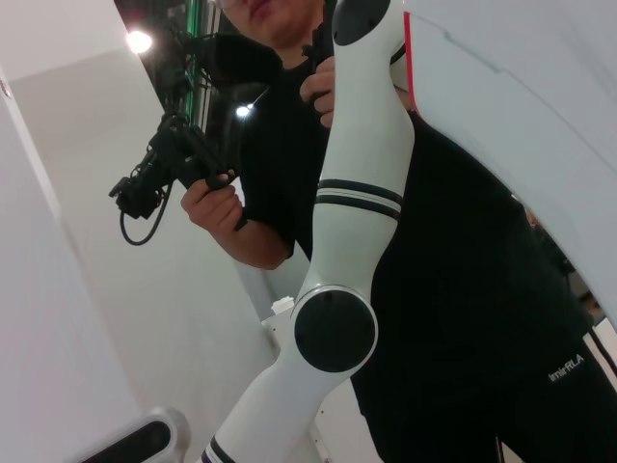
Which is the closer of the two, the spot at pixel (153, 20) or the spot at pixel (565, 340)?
The spot at pixel (565, 340)
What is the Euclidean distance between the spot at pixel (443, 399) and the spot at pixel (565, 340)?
21 centimeters
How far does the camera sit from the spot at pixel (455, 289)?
89 centimeters
